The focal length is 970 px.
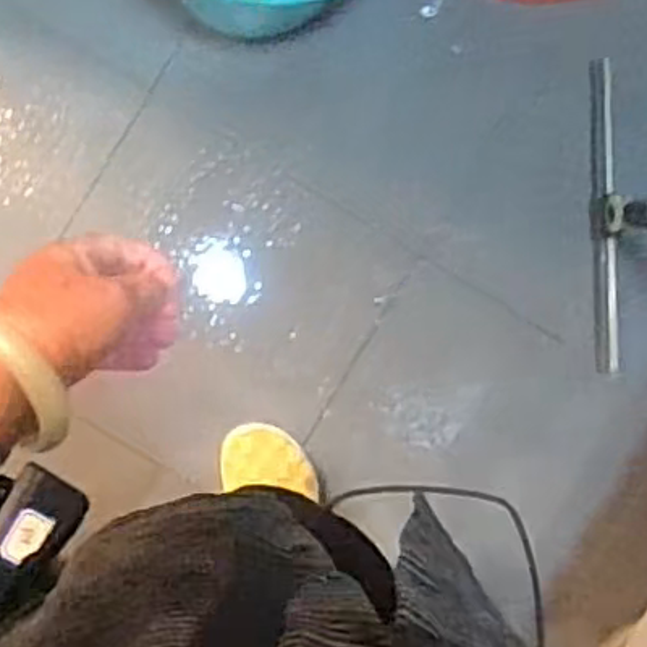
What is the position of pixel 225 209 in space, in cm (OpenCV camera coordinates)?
(-12.3, -14.3, 121.1)

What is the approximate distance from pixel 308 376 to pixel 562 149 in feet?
1.365

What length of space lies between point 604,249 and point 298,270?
369 millimetres

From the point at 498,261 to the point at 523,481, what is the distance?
27.4cm

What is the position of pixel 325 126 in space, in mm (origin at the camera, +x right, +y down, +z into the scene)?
(1, -242, 1204)

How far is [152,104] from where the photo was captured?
3.877 ft

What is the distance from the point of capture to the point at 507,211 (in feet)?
4.041

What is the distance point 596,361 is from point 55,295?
0.937 meters

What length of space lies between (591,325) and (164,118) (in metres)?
0.581

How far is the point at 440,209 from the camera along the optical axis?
48.20 inches

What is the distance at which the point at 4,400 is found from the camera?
15.19 inches

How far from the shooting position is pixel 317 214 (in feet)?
3.990

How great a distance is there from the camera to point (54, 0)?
1.149 m

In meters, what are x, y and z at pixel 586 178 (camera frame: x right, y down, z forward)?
(0.317, -0.177, 1.239)

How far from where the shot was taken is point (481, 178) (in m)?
1.224

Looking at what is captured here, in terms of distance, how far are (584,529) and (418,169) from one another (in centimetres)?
48.8

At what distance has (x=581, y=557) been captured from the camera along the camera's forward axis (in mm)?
1246

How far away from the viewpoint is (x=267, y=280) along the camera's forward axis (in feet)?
3.988
